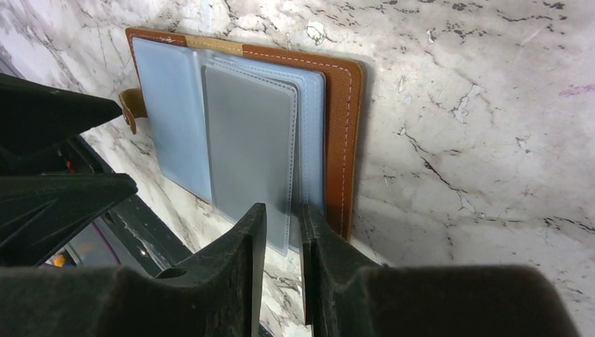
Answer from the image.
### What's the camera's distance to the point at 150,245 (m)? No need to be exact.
The depth is 0.34 m.

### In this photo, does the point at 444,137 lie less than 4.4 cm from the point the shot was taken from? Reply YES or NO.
NO

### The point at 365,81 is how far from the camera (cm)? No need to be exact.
About 11 cm from the camera.

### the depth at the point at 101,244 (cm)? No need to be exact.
The camera is 48 cm from the point at 101,244.

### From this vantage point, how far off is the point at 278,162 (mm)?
I'd estimate 145 mm.

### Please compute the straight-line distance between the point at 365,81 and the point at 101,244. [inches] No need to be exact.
~20 in

